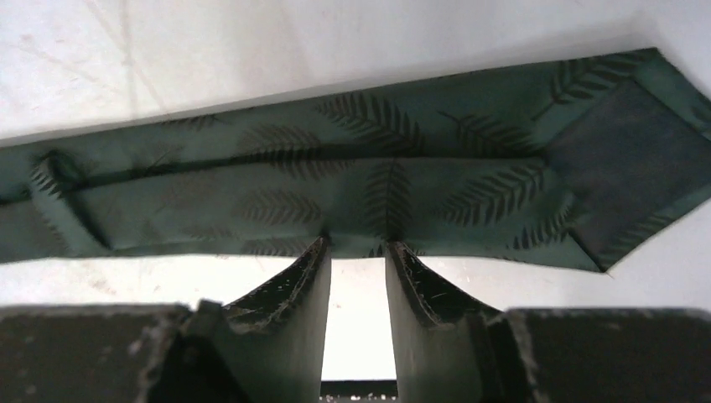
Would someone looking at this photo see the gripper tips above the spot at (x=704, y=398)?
yes
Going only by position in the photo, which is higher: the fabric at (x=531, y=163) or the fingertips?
the fabric at (x=531, y=163)
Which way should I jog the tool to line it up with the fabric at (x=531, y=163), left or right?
right
